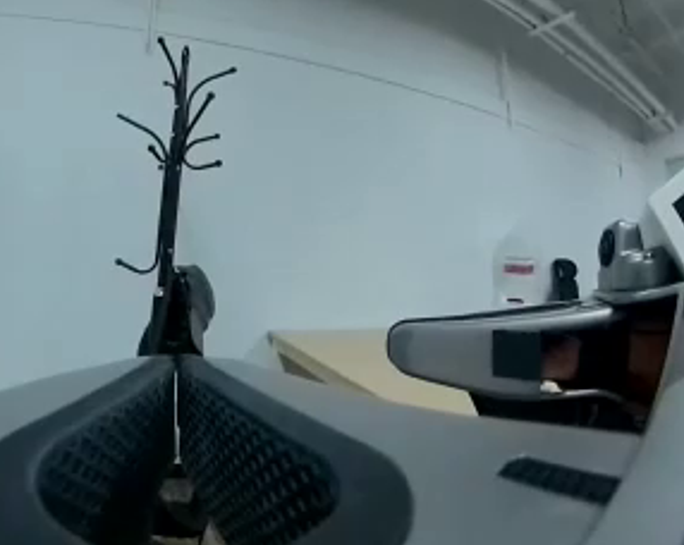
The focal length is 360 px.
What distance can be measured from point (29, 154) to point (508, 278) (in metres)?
3.141

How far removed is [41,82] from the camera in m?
1.095

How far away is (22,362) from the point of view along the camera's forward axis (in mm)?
1224

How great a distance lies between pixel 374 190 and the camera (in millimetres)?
2194

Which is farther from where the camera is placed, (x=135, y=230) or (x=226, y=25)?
(x=226, y=25)

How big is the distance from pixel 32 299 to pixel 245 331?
103.5 centimetres

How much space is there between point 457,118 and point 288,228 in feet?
5.201

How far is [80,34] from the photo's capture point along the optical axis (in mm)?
1161

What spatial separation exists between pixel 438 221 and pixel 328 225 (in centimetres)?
85.1

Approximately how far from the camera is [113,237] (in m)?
1.400

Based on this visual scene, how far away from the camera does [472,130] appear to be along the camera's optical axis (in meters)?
2.707

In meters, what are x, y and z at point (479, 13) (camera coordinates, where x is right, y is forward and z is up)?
(1.382, 2.845, 2.087)

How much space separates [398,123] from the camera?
2.286 meters

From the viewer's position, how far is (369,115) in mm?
2156

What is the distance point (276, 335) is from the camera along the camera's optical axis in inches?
71.22

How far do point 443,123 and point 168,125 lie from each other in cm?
187.6

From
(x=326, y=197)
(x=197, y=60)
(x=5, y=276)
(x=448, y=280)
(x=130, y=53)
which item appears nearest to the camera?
(x=5, y=276)

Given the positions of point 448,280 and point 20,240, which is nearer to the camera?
point 20,240

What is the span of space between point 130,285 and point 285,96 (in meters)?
1.289

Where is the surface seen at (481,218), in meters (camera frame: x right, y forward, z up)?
(1.013, 2.780, 0.349)

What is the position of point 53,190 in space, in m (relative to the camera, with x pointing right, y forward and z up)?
(-1.229, 1.212, 0.319)

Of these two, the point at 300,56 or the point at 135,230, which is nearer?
the point at 135,230

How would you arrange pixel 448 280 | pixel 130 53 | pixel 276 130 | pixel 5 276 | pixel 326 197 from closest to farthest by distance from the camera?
pixel 5 276 < pixel 130 53 < pixel 276 130 < pixel 326 197 < pixel 448 280
